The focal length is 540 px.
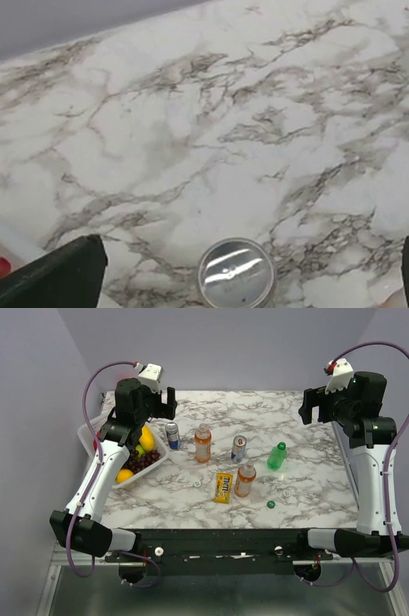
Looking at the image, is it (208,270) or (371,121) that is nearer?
(208,270)

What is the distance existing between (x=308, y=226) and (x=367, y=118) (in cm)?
12.9

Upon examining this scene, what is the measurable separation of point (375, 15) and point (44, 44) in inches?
14.14

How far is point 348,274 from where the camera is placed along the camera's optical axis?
0.457 meters

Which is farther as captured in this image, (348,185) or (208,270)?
(348,185)

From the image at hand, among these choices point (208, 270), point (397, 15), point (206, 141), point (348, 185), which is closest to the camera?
point (208, 270)

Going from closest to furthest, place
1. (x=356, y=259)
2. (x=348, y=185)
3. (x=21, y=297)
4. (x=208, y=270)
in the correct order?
(x=21, y=297)
(x=208, y=270)
(x=356, y=259)
(x=348, y=185)

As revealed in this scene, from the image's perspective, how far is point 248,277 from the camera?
327 mm

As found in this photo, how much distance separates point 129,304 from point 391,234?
0.241 metres

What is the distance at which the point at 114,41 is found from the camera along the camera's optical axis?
0.597 m

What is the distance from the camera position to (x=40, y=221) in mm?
514

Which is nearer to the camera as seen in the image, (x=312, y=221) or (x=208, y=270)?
(x=208, y=270)

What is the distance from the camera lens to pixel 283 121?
53.1cm

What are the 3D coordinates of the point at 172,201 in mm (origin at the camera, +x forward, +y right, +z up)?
(507, -28, -45)

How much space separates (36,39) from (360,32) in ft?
1.128

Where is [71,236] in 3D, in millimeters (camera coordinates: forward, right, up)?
(503, -119, -75)

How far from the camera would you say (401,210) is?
477mm

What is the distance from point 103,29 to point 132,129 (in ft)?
0.430

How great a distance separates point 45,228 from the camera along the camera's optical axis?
51.0 cm

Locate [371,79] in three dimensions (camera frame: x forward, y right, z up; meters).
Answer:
(0.541, 0.172, 0.076)

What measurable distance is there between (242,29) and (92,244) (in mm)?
474

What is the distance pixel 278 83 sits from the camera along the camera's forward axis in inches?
21.70

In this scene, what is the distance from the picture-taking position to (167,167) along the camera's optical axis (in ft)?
1.716
